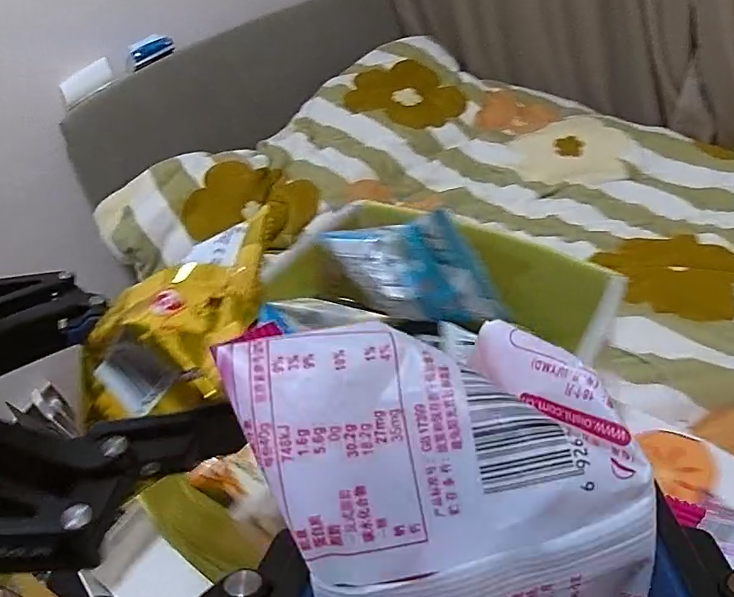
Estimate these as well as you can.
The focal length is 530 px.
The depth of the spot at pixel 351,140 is 1.150 m.
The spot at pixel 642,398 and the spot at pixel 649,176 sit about 0.605 m from each other.
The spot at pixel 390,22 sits 1.492 m from the camera.
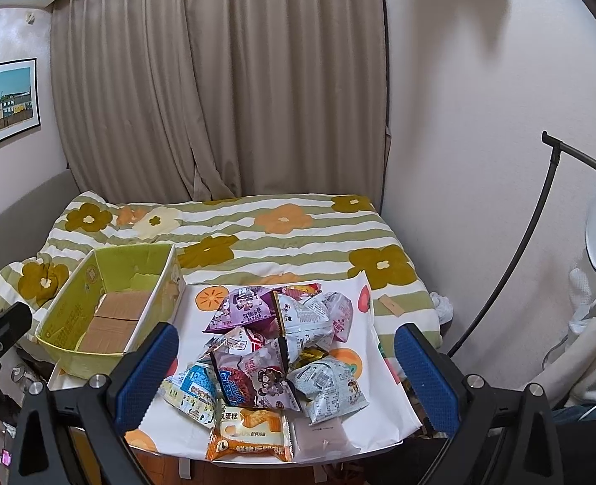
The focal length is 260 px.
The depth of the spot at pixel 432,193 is 0.982 m.
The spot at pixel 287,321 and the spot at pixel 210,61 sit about 1.394 m from each other.
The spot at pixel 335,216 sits 1.254 m from the camera.
